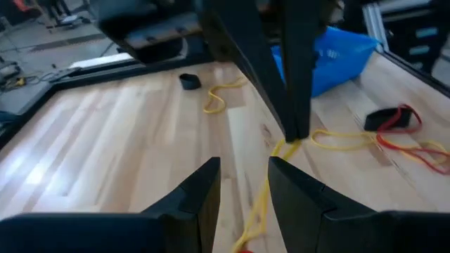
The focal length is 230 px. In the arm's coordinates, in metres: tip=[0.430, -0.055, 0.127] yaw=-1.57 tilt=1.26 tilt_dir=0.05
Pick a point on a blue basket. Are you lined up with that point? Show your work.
Blue basket: at (344, 48)
Going straight down, the gripper lands: below the picture
Offset right in the picture ≈ 0.199 m
Offset up in the picture ≈ 0.353 m
Picture right, in the arm's axes = (cos(yaw), sin(yaw)) = (cos(-1.57), sin(-1.57)) = (0.001, -1.000)
Picture up, in the arm's axes = (-sin(yaw), cos(yaw)) = (1.000, 0.001)
Move = offset right × picture right + offset up × picture up = 0.199 × (0.001, -1.000) + 0.353 × (1.000, 0.001) = (0.353, -0.199) m
Target = tip + move = (0.430, -0.055) + (0.353, -0.199) = (0.783, -0.254) m
Distance to move = √(0.353² + (-0.199)²) = 0.405 m
Lined up (within 0.02 m)? 0.405 ≥ 0.02, so no
